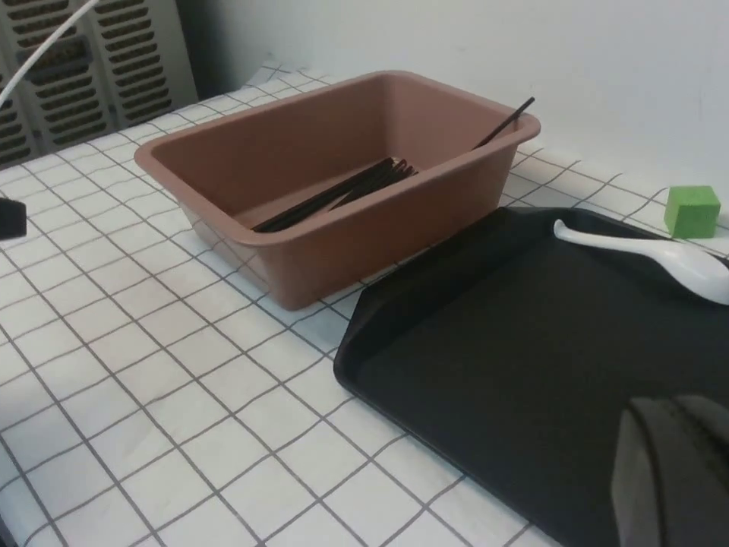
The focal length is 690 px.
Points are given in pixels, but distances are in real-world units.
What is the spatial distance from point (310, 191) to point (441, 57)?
0.249 meters

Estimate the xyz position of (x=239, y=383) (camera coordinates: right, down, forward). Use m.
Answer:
(-0.088, 0.078, 0.490)

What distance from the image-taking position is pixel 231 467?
42.7 cm

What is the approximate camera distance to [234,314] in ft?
1.823

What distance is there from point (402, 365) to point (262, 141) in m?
0.293

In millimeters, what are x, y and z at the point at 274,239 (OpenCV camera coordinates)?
(-62, -23, 480)

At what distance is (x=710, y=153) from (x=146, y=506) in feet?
1.819

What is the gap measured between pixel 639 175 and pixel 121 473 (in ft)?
1.798

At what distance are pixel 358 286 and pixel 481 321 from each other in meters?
0.111

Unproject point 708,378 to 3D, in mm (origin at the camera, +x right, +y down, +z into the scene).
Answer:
(232, 71, 456)

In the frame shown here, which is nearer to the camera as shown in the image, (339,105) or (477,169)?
(477,169)

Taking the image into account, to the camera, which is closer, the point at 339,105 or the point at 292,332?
the point at 292,332

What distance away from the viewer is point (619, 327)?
505mm

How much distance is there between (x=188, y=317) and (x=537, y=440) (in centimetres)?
29.0

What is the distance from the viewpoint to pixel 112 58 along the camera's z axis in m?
1.099

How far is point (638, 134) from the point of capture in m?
0.673

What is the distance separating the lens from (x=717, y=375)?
0.457 m

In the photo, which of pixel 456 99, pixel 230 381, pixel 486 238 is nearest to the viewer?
pixel 230 381

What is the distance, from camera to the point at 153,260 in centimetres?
63.2

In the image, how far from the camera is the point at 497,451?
42.0 cm

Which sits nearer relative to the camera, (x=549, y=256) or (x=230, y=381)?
(x=230, y=381)

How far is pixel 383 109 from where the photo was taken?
738 mm

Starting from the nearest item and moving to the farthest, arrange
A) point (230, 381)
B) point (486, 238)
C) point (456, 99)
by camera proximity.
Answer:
1. point (230, 381)
2. point (486, 238)
3. point (456, 99)
